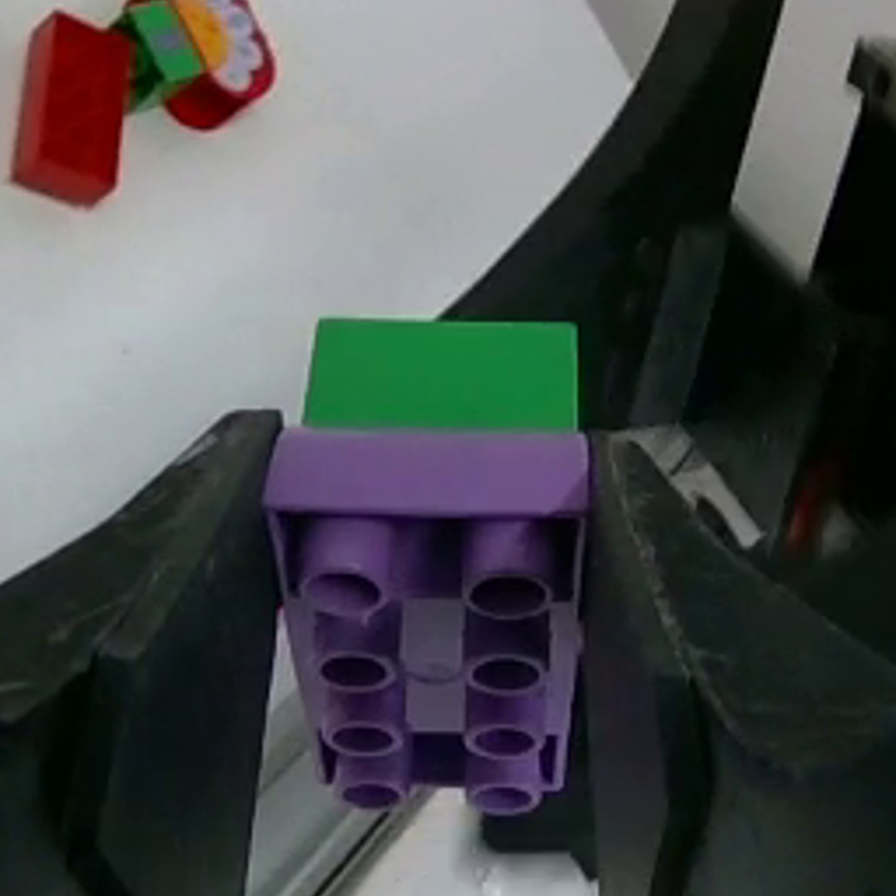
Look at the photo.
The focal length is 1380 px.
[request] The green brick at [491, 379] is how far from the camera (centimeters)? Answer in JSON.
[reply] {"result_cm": 15.8}
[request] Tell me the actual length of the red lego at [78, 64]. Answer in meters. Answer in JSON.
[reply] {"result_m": 0.067}
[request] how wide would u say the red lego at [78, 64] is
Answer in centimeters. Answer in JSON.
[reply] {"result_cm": 3.5}
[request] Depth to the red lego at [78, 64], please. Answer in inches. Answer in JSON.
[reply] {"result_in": 19.4}
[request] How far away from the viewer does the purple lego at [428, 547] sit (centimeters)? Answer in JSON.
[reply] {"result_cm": 14.0}
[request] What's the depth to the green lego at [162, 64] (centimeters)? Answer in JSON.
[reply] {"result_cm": 51.0}
